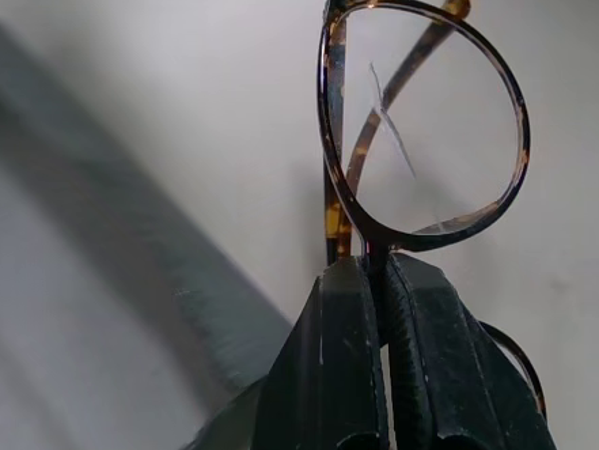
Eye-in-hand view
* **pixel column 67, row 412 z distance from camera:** 148 millimeters
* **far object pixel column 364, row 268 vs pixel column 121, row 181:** Pixel column 121, row 181
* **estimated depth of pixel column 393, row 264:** 89 millimeters
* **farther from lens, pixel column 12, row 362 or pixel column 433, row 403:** Pixel column 12, row 362
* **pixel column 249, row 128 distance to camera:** 161 millimeters
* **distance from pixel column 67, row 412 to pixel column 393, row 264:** 109 millimeters
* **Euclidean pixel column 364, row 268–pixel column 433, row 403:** 34 millimeters
